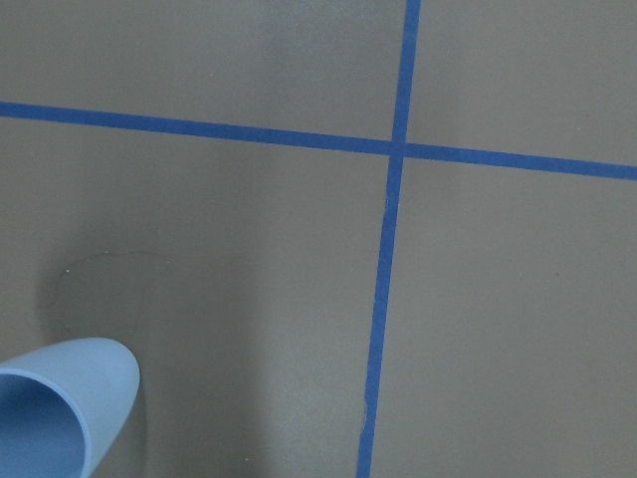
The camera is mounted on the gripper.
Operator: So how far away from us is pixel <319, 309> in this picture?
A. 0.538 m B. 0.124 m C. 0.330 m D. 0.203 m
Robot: C
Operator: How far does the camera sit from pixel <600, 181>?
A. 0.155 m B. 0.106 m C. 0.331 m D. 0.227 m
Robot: C
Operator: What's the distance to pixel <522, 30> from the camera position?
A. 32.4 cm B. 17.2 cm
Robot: A
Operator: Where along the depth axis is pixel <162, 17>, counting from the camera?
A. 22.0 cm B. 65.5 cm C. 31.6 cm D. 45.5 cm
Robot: C
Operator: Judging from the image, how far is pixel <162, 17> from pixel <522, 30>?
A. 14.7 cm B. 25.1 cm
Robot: B
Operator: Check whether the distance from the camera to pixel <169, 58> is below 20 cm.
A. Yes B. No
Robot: B
